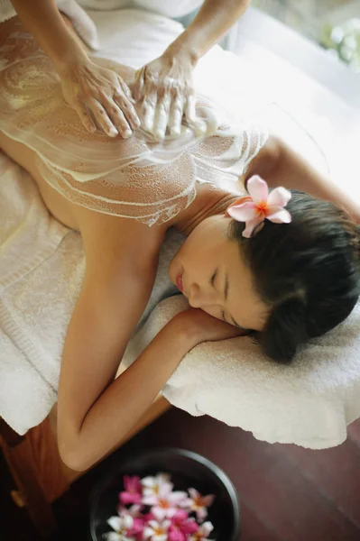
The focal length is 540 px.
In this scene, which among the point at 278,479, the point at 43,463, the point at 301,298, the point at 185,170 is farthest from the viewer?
the point at 278,479

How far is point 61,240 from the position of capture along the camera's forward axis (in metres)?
1.07

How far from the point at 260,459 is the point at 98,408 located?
74 centimetres

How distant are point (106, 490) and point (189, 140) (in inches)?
32.8

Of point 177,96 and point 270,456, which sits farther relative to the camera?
point 270,456

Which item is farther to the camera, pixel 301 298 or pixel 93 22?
pixel 93 22

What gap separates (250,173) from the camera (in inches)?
45.4

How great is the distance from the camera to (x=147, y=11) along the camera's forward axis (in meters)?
1.36

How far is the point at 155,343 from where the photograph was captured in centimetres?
95

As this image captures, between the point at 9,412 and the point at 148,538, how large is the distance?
484mm

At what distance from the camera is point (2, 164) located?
1138 mm

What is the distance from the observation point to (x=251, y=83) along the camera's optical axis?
135 cm

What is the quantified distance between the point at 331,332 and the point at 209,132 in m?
0.45

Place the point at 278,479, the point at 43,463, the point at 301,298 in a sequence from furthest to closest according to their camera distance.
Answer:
the point at 278,479
the point at 43,463
the point at 301,298

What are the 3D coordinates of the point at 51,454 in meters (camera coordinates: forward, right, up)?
(1.19, -0.28, -0.41)

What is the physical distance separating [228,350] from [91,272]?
0.27m

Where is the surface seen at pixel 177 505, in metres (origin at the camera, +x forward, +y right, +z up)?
(1.29, -0.01, -0.56)

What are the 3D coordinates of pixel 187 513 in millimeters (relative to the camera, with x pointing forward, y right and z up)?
(1274, 17, -572)

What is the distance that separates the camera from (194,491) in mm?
1306

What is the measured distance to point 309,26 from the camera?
1445mm

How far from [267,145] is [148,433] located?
2.84 ft

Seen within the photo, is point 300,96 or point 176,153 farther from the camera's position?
point 300,96

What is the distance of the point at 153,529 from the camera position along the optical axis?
4.06ft
